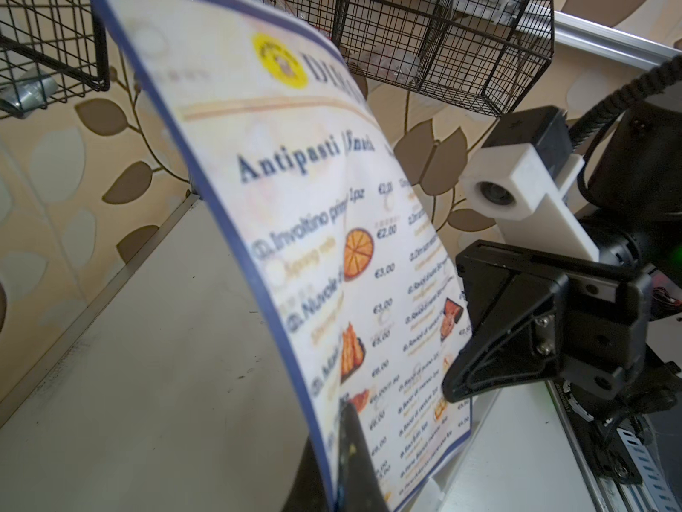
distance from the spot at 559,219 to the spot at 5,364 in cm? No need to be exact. 54
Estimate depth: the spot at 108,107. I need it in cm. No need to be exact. 37
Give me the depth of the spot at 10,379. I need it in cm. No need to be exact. 32
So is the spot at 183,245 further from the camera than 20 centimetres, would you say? yes
